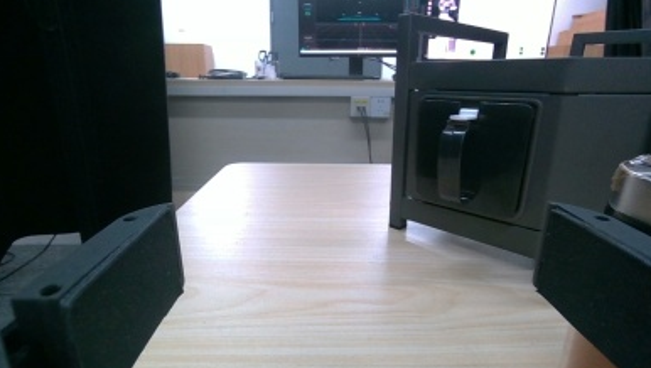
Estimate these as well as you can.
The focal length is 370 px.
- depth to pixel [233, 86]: 1.6 m
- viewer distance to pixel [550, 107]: 0.2 m
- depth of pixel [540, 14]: 1.7 m
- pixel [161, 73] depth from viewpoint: 1.2 m
